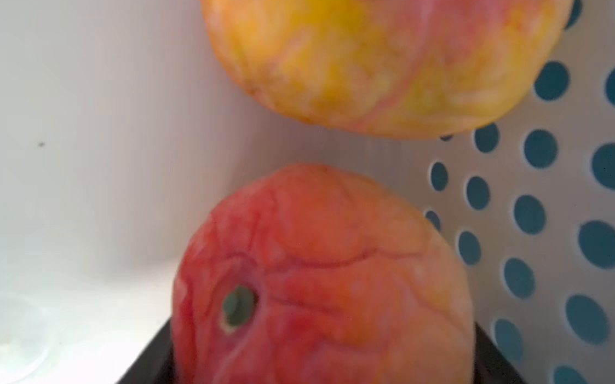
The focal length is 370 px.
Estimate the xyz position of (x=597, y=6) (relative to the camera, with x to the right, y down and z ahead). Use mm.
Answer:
(55, -33, 66)

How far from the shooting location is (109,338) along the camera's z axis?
11.4cm

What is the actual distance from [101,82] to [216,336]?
6.7 cm

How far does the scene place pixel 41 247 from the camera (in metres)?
0.100

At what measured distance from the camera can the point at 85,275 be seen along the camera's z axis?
0.106 meters

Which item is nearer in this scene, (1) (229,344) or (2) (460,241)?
(1) (229,344)

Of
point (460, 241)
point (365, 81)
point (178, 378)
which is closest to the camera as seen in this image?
point (365, 81)

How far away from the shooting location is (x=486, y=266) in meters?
0.098

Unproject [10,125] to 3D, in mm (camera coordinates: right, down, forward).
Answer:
(-73, -16, 89)

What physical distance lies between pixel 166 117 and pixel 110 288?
1.90 inches

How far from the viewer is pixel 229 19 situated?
0.059 m

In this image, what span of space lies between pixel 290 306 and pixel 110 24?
0.079 m

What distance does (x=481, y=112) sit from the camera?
2.59 inches

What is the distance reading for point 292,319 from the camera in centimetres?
6.3

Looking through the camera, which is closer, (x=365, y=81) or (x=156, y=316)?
(x=365, y=81)

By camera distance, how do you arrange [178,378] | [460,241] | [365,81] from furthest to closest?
[460,241]
[178,378]
[365,81]

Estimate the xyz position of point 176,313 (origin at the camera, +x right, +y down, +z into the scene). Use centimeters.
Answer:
(-2.5, 2.1, 7.5)

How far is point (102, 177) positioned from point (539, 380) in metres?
0.116

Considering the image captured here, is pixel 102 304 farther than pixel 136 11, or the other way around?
pixel 102 304

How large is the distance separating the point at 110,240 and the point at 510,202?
105 millimetres

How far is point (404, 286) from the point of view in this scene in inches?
2.60

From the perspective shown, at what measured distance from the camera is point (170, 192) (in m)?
0.107
